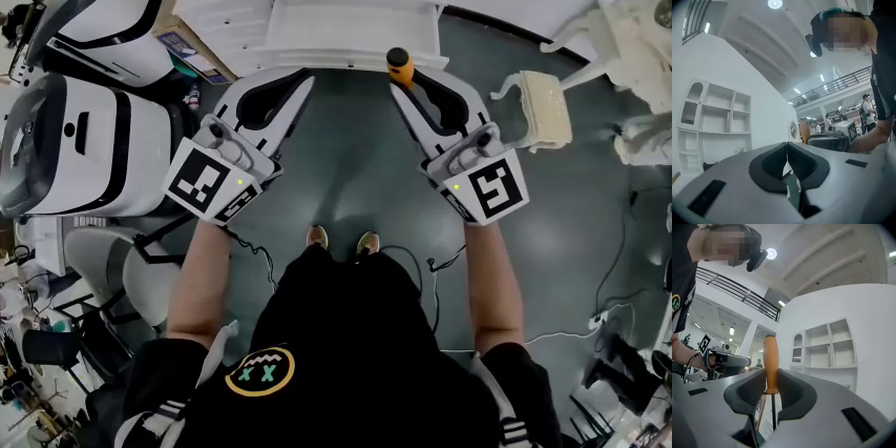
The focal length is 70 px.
How much farther away does pixel (763, 292) sit than pixel (718, 301)? Answer in a sentence.

The offset in depth of pixel (763, 292) relative to pixel (718, 301) is 1.51 metres.

Checking: how far is pixel (828, 305) from my camera right now? Tell me briefly.

Looking through the camera, pixel (828, 305) is about 1.28 metres away.

Between pixel (788, 363) and the screwdriver at (770, 363), which is at greater depth? Answer in a sentence.

Between pixel (788, 363) and the screwdriver at (770, 363), the object deeper in the scene is pixel (788, 363).

please estimate depth for pixel (776, 352)
Tell me briefly.

The distance between the lens and pixel (776, 352) is 0.11 metres.

In this picture, how far from the camera is pixel (744, 353)? Answer in a sentence.

Relative to the camera, pixel (744, 353) sits at a depth of 1.57 metres.

Let me know the depth of pixel (789, 303). Tell me briefly.

The camera is separated from pixel (789, 303) by 2.63 metres.

How far is pixel (718, 301) from the screwdriver at (770, 363)? Answer in a sentence.

The distance of pixel (718, 301) from the screwdriver at (770, 363) is about 2.39 metres.

How far is pixel (744, 353) to pixel (788, 363)? Tell me briefly.

Pixel (744, 353) and pixel (788, 363) are 1.14 metres apart.

